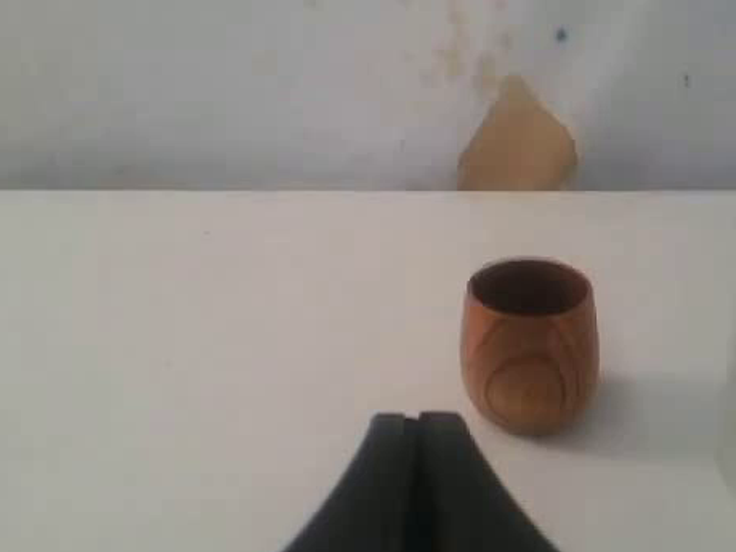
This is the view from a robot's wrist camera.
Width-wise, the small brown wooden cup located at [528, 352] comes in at 72 millimetres.
